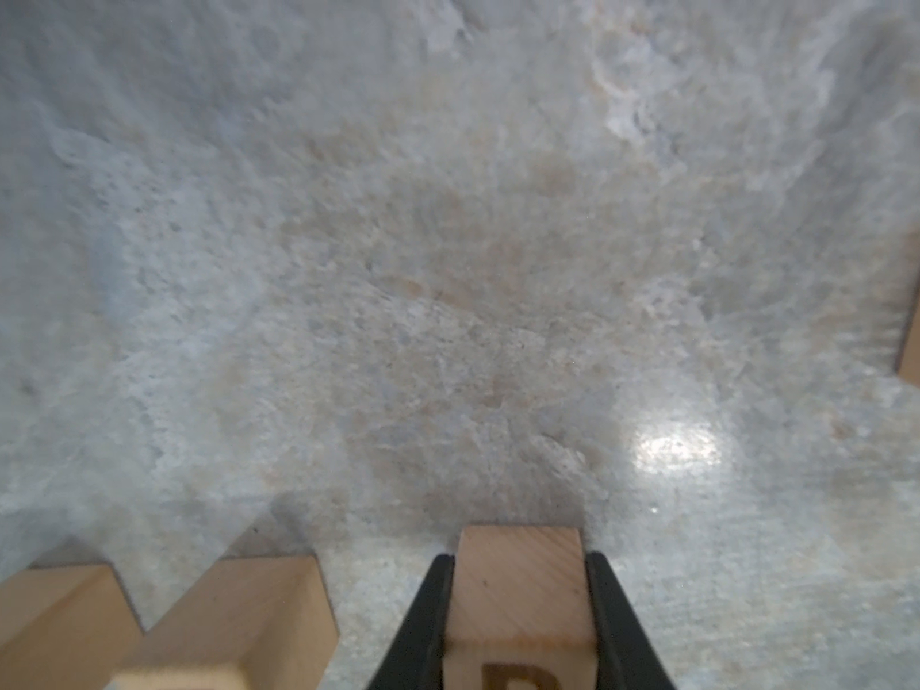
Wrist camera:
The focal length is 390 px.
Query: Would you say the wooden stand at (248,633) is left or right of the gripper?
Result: left
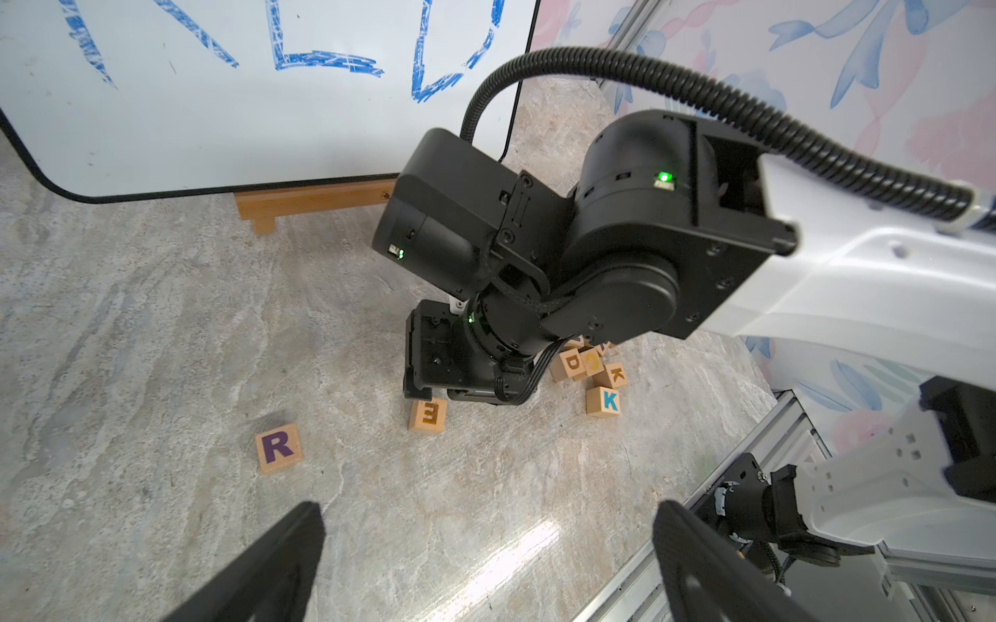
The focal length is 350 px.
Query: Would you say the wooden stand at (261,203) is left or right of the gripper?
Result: left
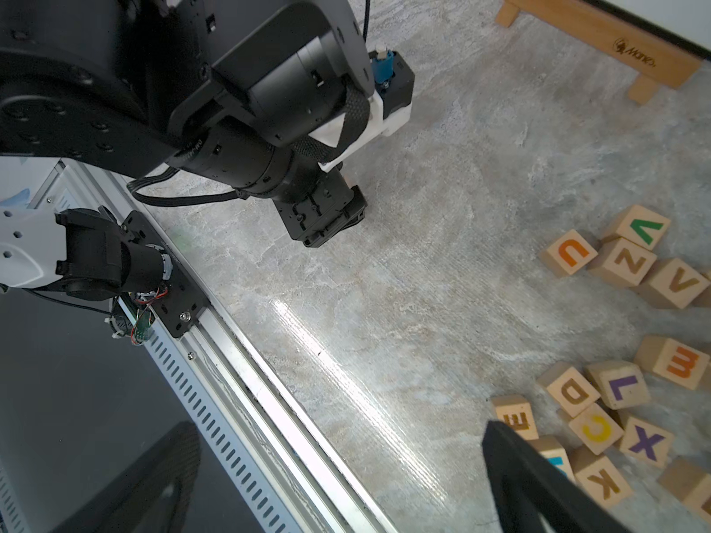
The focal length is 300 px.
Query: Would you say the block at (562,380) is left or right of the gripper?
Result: right
